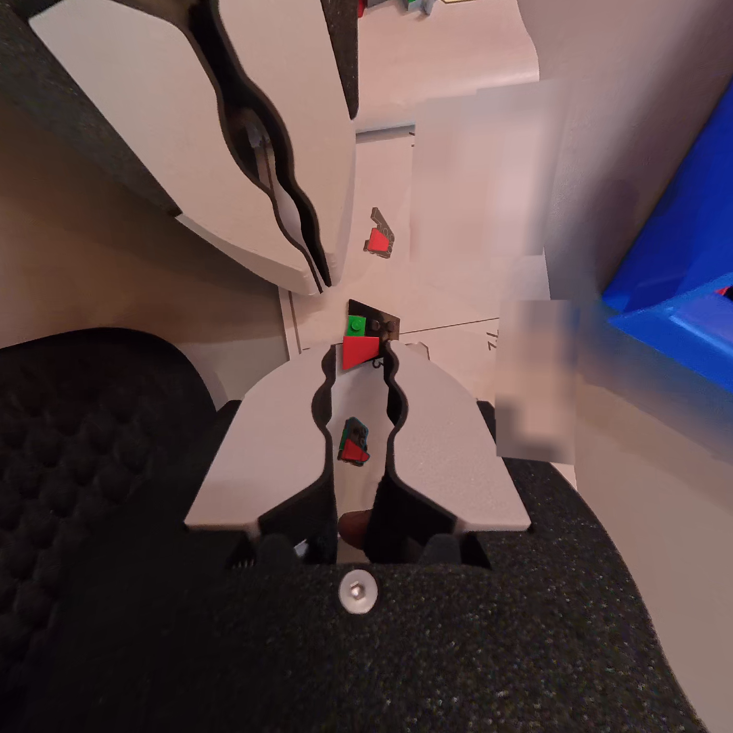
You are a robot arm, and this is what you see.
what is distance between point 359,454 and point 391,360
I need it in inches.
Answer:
About 2.3 in, straight-line.
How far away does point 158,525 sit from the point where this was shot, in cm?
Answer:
Its depth is about 6.2 cm.
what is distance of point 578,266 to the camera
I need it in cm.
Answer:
15.6 cm.
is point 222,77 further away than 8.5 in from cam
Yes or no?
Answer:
no
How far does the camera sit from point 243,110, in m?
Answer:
0.140 m from the camera.
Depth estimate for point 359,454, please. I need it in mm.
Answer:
Depth: 156 mm.
